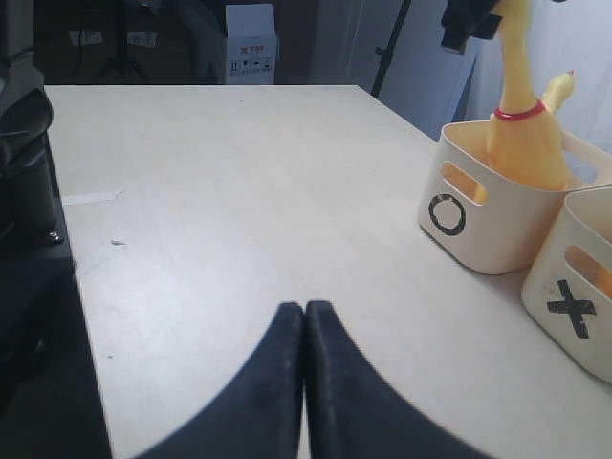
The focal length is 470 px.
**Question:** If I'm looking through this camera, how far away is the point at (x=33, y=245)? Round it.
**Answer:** 52 centimeters

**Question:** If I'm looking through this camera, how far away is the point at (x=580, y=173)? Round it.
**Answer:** 71 centimeters

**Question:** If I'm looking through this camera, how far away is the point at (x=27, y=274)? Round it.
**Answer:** 49 centimeters

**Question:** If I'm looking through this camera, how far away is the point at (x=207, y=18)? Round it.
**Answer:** 179 centimeters

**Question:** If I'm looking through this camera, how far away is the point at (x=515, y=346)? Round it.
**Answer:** 53 centimeters

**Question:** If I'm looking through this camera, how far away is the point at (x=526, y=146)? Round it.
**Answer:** 57 centimeters

